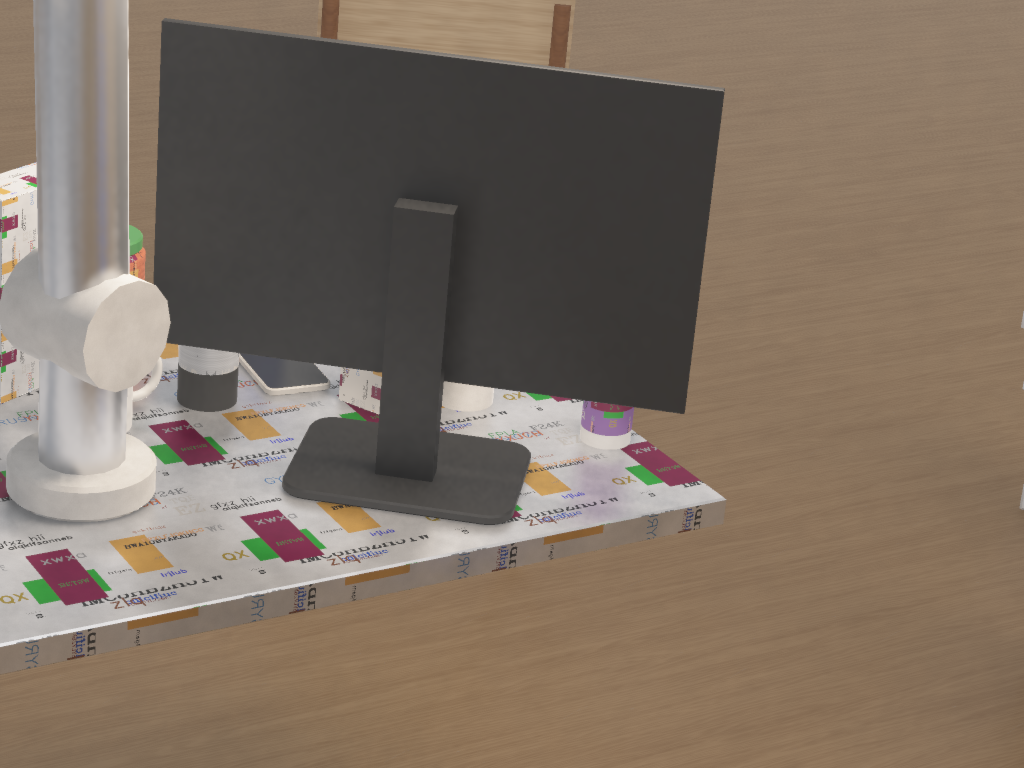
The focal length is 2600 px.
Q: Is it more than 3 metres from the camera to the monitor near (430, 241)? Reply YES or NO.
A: NO
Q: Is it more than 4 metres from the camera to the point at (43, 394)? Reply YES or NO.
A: NO
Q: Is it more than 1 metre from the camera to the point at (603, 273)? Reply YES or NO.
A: YES
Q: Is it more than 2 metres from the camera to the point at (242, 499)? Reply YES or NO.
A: YES
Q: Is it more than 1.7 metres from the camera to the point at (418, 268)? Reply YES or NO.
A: YES
